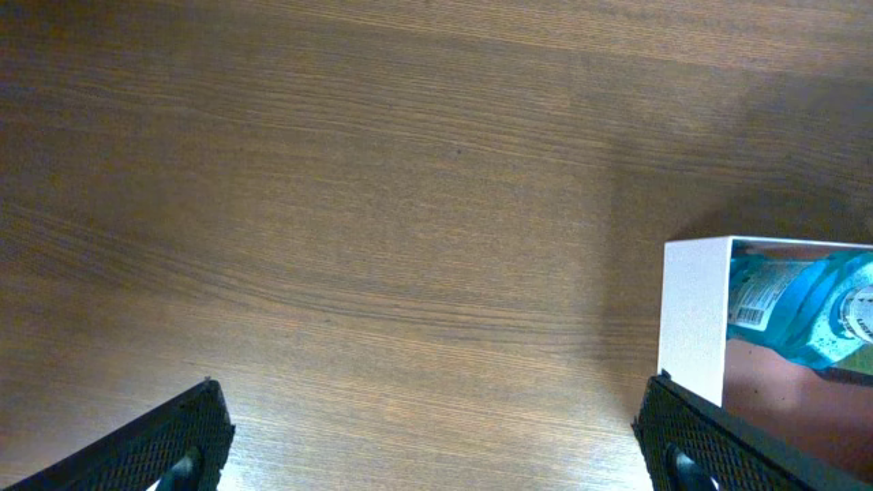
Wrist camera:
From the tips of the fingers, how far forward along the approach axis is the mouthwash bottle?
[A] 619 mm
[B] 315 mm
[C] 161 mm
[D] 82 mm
C
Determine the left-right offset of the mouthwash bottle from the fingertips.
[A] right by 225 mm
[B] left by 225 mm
A
